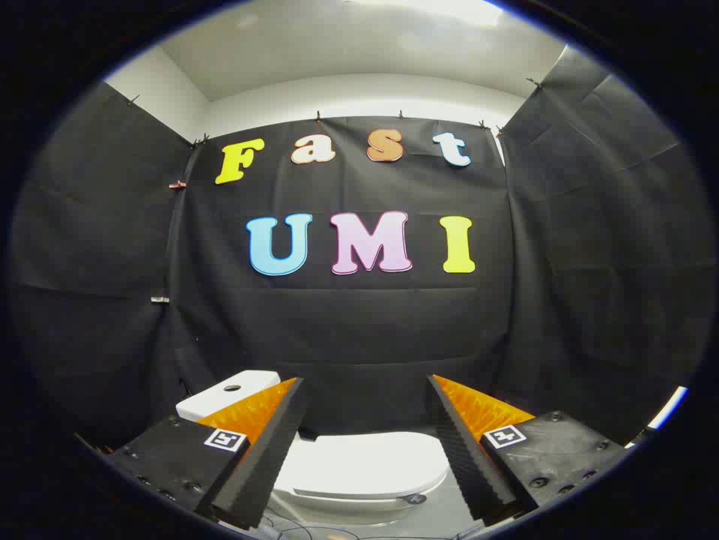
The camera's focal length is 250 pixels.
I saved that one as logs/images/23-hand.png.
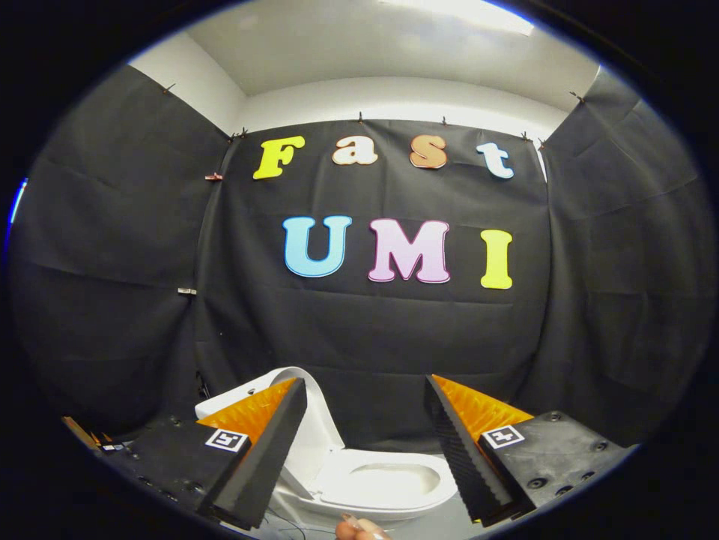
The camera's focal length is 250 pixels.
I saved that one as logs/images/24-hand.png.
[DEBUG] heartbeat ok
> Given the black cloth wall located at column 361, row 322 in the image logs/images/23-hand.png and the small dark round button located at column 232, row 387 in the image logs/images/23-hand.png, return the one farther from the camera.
The black cloth wall.
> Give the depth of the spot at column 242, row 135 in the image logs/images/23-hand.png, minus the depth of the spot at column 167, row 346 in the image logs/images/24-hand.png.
34.5 cm.
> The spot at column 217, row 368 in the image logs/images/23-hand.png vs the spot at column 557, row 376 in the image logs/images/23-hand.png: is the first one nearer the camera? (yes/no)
No.
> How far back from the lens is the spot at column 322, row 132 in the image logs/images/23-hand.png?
Approximately 121.7 cm.
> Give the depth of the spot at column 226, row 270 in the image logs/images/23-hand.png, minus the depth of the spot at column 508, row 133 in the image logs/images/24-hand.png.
-16.3 cm.
